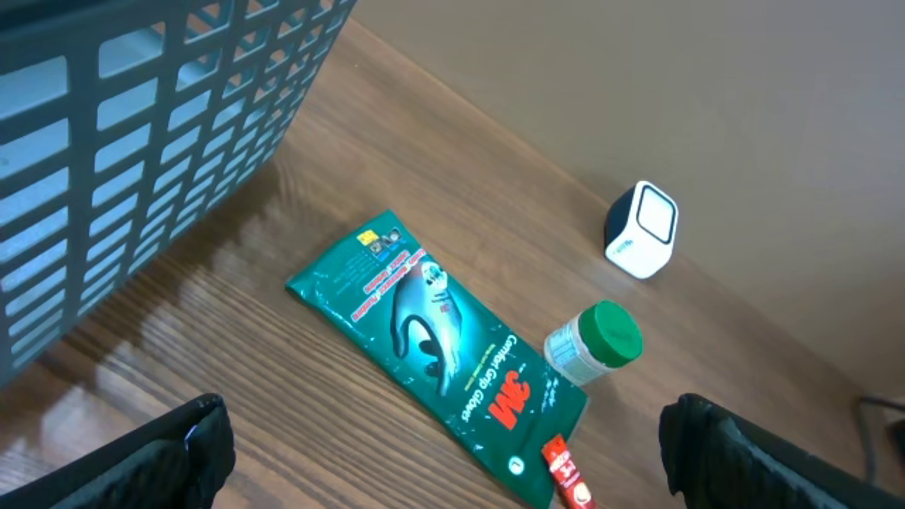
Does the grey grid at column 123, row 209 lie on the left-hand or right-hand side of the gripper?
1. right 2. left

2. left

Is the bottle at column 596, row 344 further left than the gripper is?
1. No 2. Yes

1. No

Is the bottle at column 596, row 344 beyond where the jaws end up after a 49 centimetres advance along their pointing direction?
1. Yes 2. No

2. No

Distance from the jaw tips to the grey grid at column 123, row 209 along the approach axis?
1. 45.7 centimetres 2. 26.1 centimetres 3. 15.0 centimetres 4. 8.6 centimetres

3. 15.0 centimetres

